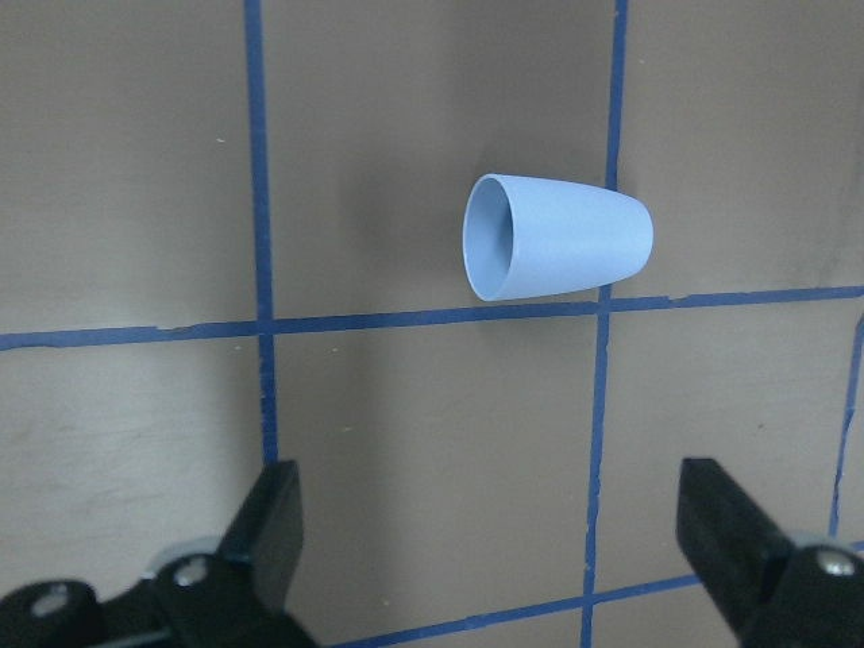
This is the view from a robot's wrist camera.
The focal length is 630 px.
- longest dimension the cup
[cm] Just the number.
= 12.1
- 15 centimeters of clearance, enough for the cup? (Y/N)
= Y.
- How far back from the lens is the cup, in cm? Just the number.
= 36.5
